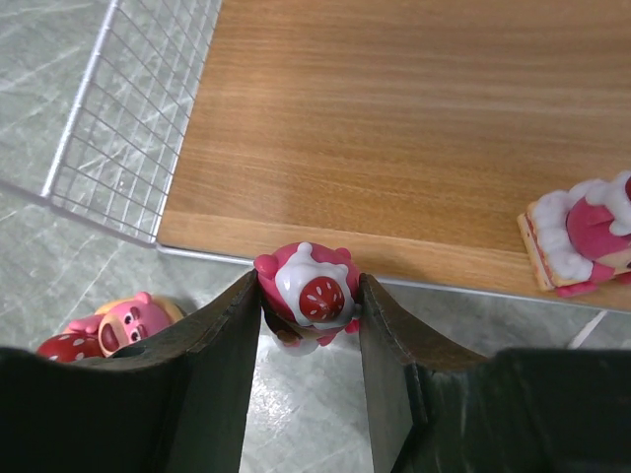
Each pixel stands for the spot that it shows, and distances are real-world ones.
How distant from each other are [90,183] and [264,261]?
0.614 feet

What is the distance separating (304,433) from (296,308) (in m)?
0.102

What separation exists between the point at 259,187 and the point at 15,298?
177mm

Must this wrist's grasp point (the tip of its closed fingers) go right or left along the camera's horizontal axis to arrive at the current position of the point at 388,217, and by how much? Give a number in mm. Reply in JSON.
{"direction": "right", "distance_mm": 39}

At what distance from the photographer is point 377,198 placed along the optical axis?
0.665 ft

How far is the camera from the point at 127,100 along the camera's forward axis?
0.268 meters

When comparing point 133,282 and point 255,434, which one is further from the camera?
point 133,282

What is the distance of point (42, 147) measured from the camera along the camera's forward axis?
0.890 feet

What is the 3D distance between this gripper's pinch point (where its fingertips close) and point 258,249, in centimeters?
6.6

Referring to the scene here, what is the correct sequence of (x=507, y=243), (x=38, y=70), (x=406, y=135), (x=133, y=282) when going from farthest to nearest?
1. (x=38, y=70)
2. (x=133, y=282)
3. (x=406, y=135)
4. (x=507, y=243)

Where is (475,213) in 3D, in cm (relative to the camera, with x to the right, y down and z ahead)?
(7.6, -1.0, 19.2)

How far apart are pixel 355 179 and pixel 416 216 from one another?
1.49 inches

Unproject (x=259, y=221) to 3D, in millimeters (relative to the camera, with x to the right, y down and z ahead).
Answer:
(-34, -7, 212)

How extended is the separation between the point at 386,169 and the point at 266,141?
0.071 metres

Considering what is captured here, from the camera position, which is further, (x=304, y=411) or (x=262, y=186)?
(x=262, y=186)

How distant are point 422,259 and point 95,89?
0.845 feet

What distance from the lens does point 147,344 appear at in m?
0.082

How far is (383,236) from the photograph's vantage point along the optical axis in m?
0.197

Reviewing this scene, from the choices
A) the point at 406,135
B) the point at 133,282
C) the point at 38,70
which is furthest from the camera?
the point at 38,70

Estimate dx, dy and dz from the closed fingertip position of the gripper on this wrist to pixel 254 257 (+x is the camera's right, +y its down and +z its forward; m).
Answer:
(-0.031, -0.006, 0.059)

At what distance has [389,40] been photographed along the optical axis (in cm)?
22.6

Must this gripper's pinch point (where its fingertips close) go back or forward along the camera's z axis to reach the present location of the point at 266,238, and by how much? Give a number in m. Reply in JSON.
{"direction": "forward", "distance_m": 0.060}

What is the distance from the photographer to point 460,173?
0.649ft

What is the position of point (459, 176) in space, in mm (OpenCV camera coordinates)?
(70, -29, 198)

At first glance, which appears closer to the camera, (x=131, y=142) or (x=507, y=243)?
(x=507, y=243)

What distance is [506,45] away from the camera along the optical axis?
0.693ft

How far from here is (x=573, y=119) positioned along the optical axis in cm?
19.4
